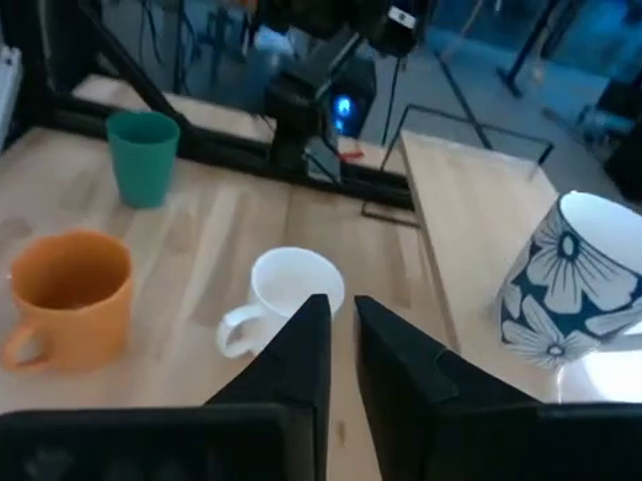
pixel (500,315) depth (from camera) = 324 mm
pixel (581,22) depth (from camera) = 4158 mm
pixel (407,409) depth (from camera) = 72 mm
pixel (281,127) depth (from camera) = 622 mm
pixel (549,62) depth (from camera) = 4385 mm
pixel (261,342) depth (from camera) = 395 mm
